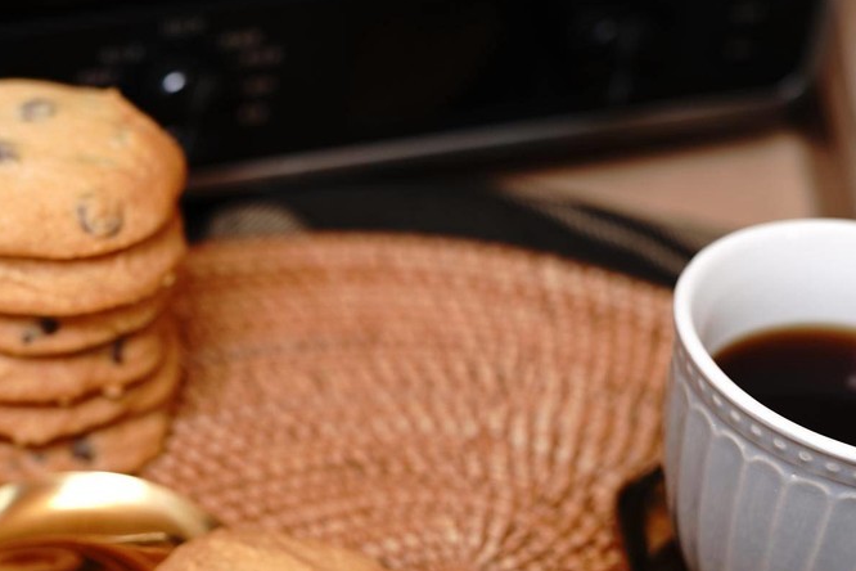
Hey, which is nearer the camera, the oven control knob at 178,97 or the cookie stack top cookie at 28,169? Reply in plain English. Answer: Between the oven control knob at 178,97 and the cookie stack top cookie at 28,169, the one closer to the camera is the cookie stack top cookie.
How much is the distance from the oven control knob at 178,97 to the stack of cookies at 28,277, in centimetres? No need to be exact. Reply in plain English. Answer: The actual distance between the oven control knob at 178,97 and the stack of cookies at 28,277 is close to 11 cm.
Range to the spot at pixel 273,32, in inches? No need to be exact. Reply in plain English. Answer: The distance from the camera to the spot at pixel 273,32 is 21 in.
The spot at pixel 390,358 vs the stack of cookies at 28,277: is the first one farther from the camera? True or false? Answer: True.
